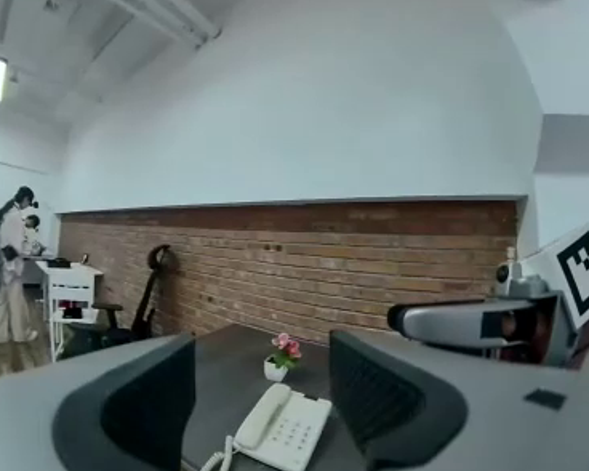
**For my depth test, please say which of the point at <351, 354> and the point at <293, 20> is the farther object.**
point at <293, 20>

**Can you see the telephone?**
Yep.

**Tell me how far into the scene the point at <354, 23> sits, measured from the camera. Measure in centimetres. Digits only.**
97.8

